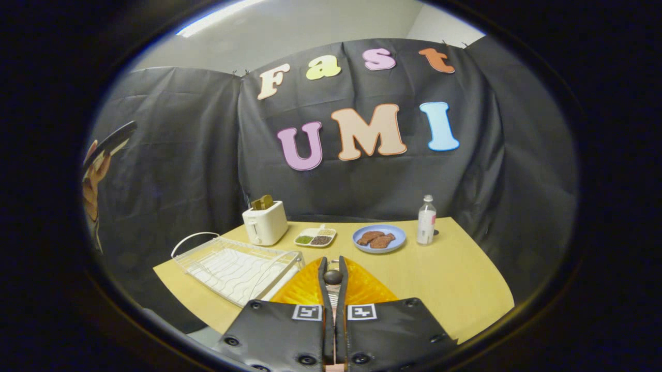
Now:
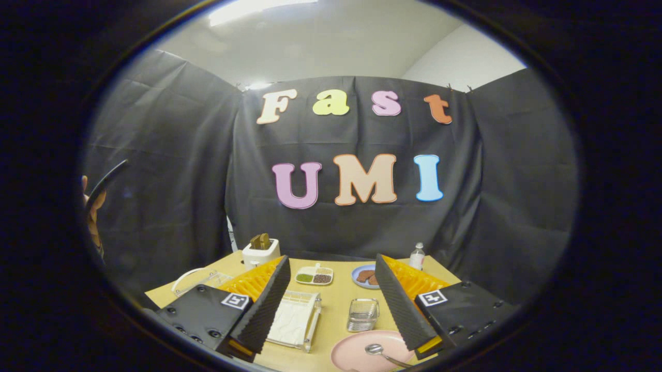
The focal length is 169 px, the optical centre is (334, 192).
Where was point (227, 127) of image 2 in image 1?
[231, 109]
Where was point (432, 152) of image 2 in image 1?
[439, 100]
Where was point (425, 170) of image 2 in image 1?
[434, 117]
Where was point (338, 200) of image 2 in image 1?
[342, 155]
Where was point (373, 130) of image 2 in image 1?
[369, 84]
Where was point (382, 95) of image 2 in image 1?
[373, 52]
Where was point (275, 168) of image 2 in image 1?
[280, 135]
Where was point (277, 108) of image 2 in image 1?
[274, 82]
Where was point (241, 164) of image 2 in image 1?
[249, 138]
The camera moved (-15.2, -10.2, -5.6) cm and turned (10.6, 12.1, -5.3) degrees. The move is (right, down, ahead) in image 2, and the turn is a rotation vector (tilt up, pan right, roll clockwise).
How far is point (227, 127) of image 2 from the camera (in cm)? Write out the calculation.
Match in image 1: (231, 109)
Lens distortion: too large to triangulate
Estimated depth ≈ 100.6 cm
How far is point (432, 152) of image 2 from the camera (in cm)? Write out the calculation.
Match in image 1: (439, 100)
Lens distortion: too large to triangulate
Estimated depth ≈ 86.6 cm
